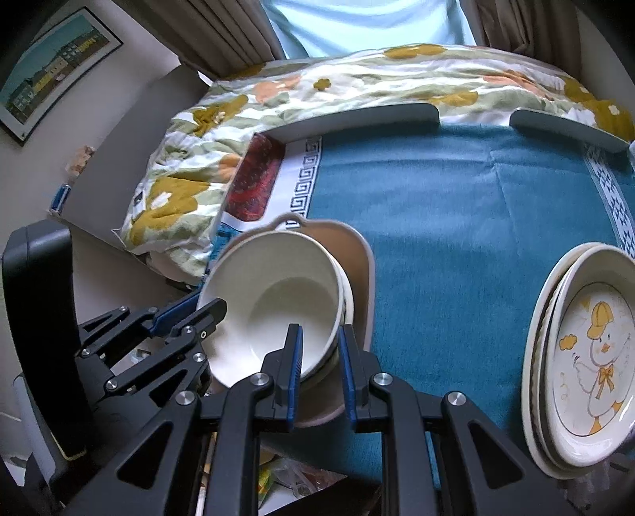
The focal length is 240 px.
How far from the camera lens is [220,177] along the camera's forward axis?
70.3cm

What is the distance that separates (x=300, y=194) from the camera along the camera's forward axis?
0.298 metres

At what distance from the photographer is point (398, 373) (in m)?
0.177

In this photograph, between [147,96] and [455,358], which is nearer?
[455,358]

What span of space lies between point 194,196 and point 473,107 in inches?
31.72

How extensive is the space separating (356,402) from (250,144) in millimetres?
357

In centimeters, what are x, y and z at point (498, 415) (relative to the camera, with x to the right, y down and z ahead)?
(14.3, 11.4, 12.8)

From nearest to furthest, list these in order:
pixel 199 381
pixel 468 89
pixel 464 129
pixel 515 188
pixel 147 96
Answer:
1. pixel 199 381
2. pixel 515 188
3. pixel 464 129
4. pixel 468 89
5. pixel 147 96

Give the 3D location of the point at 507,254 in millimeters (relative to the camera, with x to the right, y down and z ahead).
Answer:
(172, -15, 172)

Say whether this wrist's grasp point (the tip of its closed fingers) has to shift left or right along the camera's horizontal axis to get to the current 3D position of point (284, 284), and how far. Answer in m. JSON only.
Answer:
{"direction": "left", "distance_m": 0.026}

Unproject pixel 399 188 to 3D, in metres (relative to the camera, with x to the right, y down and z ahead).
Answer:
(0.088, -0.088, 0.242)

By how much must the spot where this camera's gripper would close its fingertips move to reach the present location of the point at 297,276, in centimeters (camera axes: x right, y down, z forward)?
(-1.6, -3.3, 4.7)

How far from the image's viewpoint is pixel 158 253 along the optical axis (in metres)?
0.616

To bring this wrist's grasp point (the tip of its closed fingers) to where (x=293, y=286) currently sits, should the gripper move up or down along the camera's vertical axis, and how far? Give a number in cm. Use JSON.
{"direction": "up", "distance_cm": 2.5}

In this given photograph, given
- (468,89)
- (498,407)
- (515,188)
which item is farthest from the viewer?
(468,89)

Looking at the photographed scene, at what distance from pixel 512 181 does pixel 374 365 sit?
253mm

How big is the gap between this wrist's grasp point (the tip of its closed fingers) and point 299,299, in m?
0.047

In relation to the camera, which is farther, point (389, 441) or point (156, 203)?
point (156, 203)

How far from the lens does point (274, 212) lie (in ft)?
0.994

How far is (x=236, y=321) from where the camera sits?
181 millimetres

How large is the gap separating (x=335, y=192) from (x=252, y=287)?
0.509ft

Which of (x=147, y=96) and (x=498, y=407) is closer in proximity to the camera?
(x=498, y=407)

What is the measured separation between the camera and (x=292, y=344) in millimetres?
102

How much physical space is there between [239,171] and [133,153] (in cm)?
90.8

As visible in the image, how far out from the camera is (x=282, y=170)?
13.05 inches

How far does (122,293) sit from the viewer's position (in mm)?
796

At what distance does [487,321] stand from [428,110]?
0.257m
